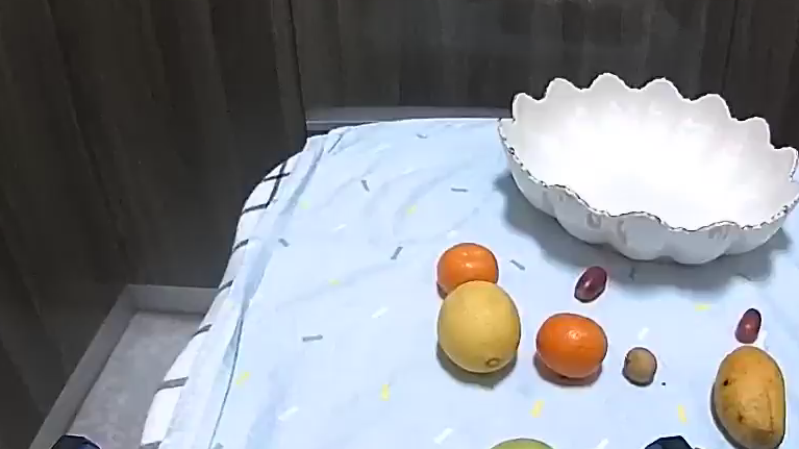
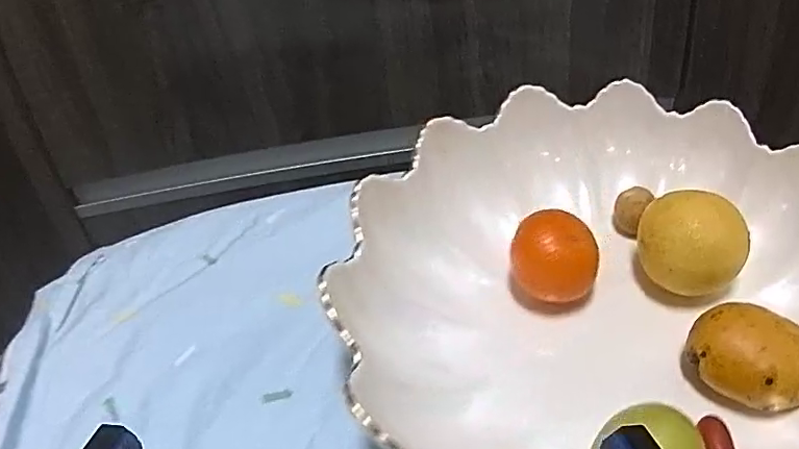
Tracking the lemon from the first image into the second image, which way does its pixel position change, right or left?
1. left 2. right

2. right

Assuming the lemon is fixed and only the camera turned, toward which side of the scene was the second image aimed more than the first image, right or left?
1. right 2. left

2. left

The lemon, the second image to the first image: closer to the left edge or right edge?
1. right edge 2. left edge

2. left edge

